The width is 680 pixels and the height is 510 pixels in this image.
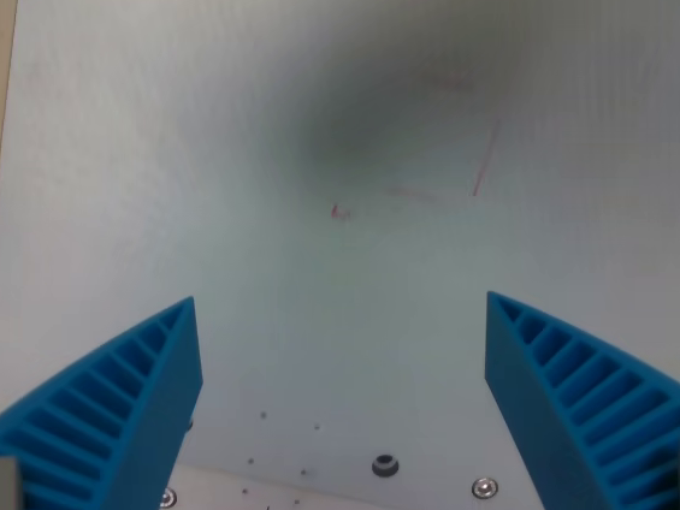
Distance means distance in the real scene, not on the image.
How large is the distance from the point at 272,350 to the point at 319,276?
58mm

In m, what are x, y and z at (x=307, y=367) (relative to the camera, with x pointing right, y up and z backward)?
(-0.021, -0.072, -0.463)

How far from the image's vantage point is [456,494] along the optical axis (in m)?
0.497

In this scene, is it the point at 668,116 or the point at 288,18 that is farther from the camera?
the point at 668,116

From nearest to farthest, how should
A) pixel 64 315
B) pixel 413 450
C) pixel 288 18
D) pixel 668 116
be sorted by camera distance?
pixel 288 18 → pixel 668 116 → pixel 64 315 → pixel 413 450

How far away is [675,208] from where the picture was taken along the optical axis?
43.6 centimetres

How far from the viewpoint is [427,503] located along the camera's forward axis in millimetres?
498

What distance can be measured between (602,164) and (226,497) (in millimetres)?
321

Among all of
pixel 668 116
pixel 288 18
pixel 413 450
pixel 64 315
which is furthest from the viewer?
pixel 413 450

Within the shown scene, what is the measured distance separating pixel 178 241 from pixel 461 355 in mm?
190

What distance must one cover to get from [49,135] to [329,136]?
0.509 feet

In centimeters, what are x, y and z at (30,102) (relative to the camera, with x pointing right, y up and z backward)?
(-16.9, 8.3, -40.3)

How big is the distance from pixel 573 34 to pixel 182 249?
0.250 meters

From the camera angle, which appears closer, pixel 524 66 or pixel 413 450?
pixel 524 66

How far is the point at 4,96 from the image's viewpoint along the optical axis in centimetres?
40.1

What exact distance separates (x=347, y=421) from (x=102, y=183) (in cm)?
21.3

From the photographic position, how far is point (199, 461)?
48.4 cm

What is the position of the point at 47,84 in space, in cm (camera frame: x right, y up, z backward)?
(-15.8, 9.2, -40.0)

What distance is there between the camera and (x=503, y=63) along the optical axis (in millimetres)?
403

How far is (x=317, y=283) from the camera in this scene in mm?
444

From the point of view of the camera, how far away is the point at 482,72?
1.326 ft

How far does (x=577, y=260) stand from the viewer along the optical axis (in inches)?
17.51

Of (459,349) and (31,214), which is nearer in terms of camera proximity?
(31,214)
